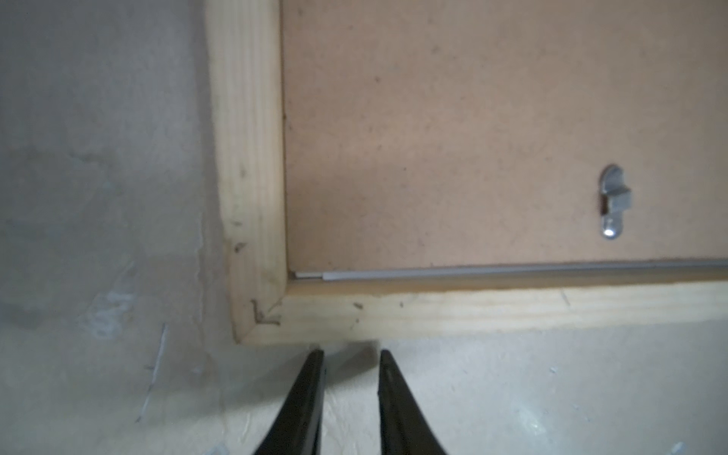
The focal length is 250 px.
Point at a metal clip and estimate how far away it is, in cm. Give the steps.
Pixel: (615, 193)
Endpoints: (614, 165), (617, 236)
Span in pixels = √((617 − 614)² + (236 − 165)²) = 71 px
True span ≈ 2.5 cm
Distance from the camera = focal length × true span ÷ span in pixels = 250 × 2.5 ÷ 71 = 8.8 cm
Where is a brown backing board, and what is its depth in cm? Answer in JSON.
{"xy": [463, 112], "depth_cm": 7.9}
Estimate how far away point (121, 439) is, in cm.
9.5
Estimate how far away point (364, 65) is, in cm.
7.5
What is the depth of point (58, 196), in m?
0.076
